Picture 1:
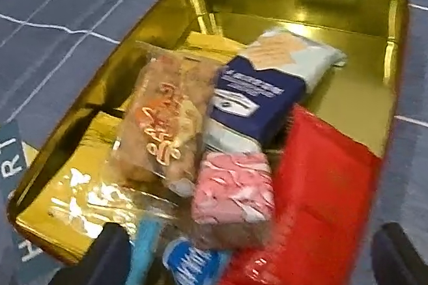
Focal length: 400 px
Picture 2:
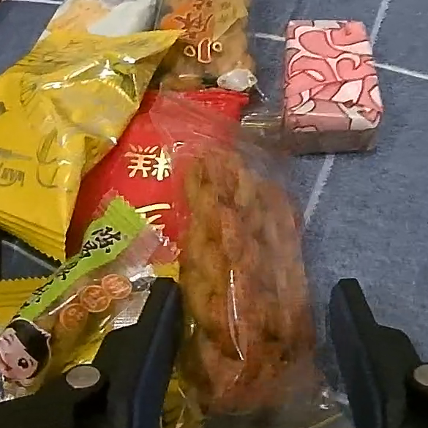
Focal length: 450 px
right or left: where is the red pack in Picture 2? Left.
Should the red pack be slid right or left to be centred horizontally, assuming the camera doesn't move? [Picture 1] Left.
